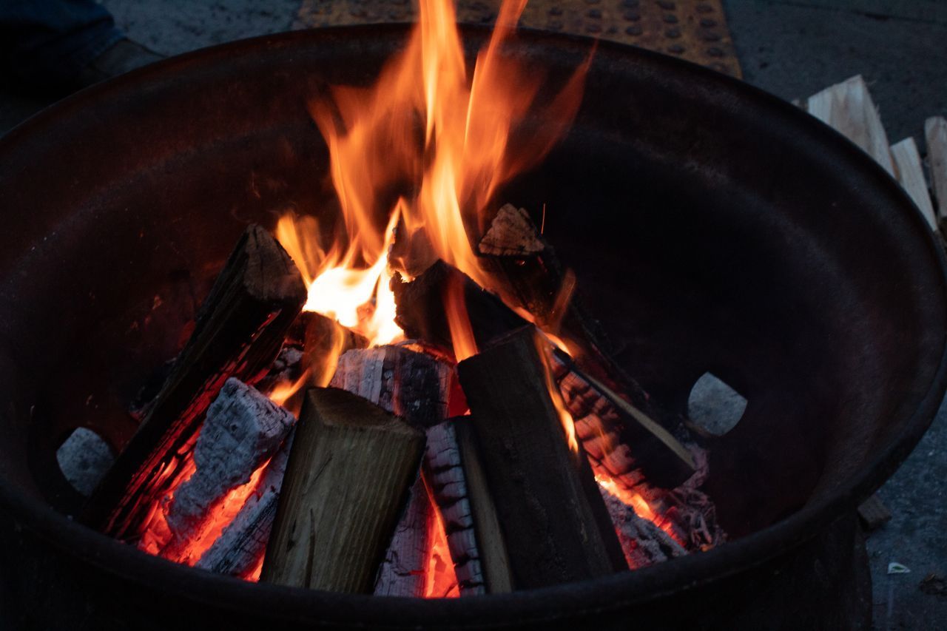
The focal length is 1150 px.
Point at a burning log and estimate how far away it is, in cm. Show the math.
Position in the image: (203, 373)
Edge pixels: (106, 530), (282, 248)
Apparent span = √((282 − 106)² + (530 − 248)²) = 332 px
Actual span ≈ 22.7 cm
Distance from the camera = focal length × actual span / apparent span = 1150 × 22.7 / 332 = 78.6 cm
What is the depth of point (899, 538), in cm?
96.3
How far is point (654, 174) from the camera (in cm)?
92.4
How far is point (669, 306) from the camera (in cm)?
97.1
